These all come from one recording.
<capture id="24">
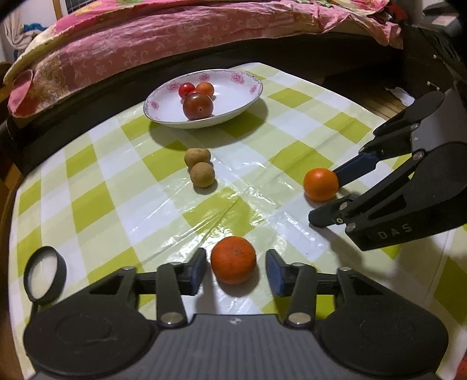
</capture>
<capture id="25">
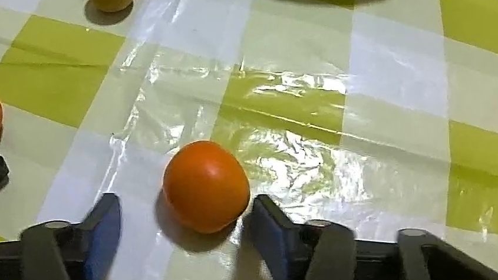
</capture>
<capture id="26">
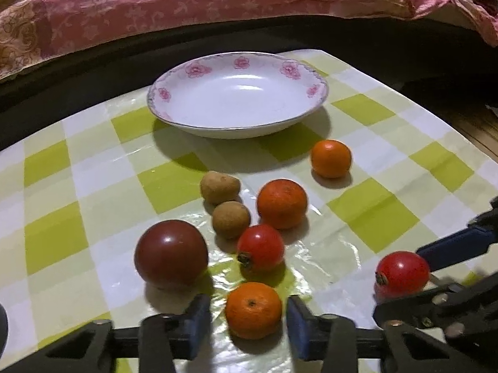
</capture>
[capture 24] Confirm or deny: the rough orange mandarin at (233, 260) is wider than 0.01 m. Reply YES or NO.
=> YES
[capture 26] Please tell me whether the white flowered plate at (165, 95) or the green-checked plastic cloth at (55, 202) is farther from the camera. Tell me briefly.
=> It would be the white flowered plate.
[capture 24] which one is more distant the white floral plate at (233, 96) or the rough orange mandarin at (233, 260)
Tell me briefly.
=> The white floral plate is more distant.
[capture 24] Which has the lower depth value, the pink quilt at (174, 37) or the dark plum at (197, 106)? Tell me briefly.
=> The dark plum is closest.
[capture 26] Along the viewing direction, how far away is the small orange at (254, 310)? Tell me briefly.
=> About 0.145 m from the camera.
